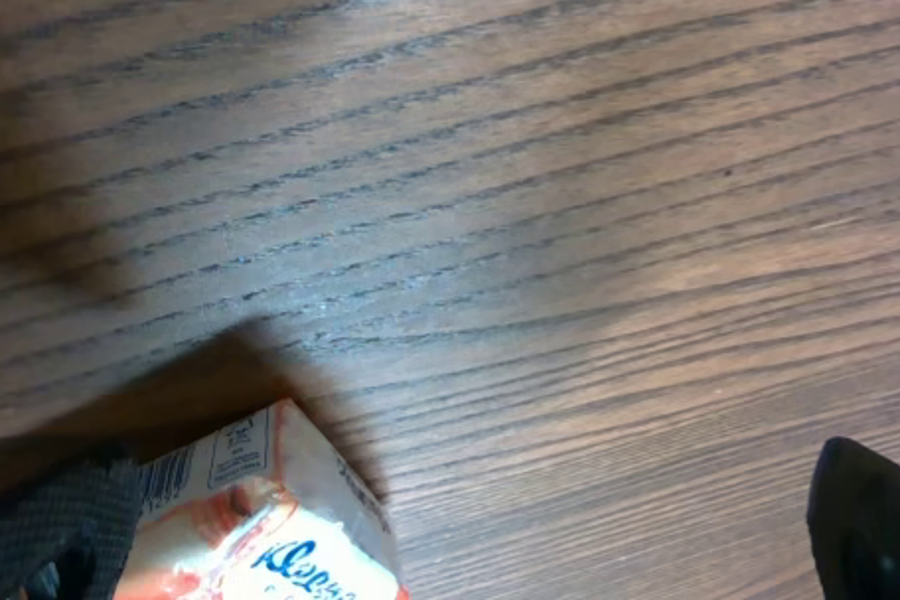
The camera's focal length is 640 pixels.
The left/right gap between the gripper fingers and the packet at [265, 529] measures 0.033 metres left.
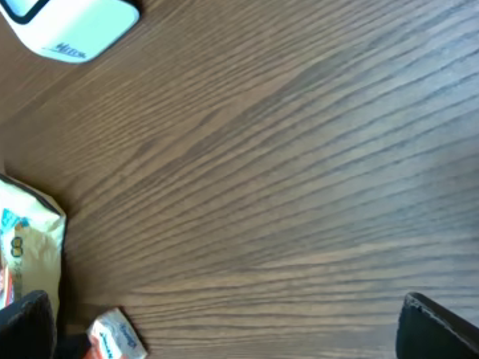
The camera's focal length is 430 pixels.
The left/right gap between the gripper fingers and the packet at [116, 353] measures 0.096 metres left.
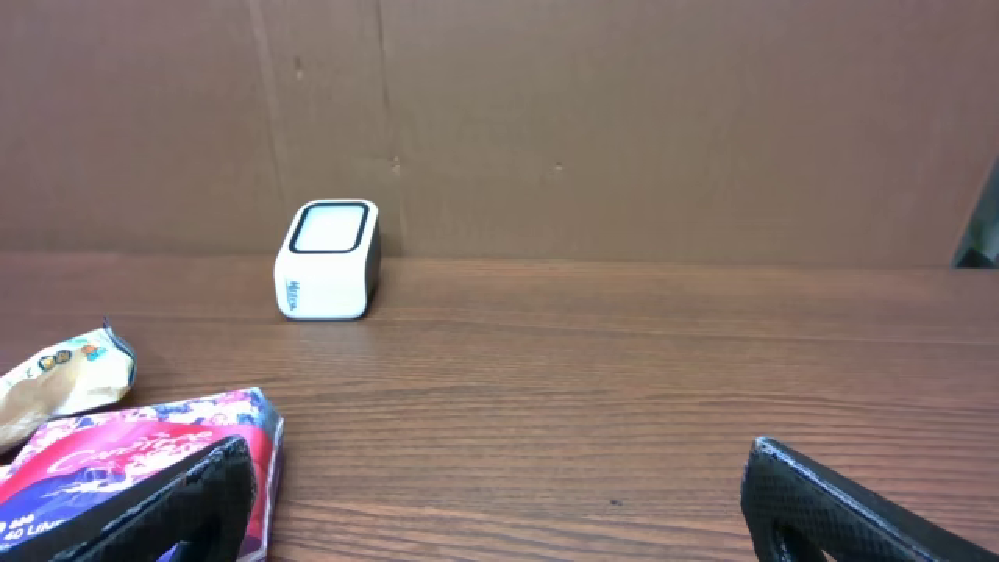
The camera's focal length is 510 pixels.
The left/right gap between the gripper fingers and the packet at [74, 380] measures 0.309 metres left.
